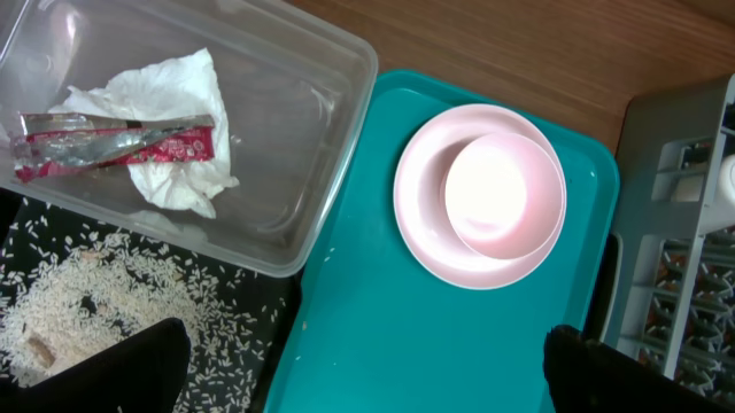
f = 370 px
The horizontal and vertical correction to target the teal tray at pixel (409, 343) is 4.2 centimeters right and 22.1 centimeters down.
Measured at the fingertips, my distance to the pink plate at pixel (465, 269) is 30.5 centimeters.
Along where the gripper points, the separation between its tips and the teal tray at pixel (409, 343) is 21.1 centimeters.
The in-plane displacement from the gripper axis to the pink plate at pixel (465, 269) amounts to 9.9 centimeters right and 15.2 centimeters down.
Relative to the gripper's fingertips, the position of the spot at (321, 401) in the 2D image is lower.
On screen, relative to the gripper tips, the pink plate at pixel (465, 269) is higher.
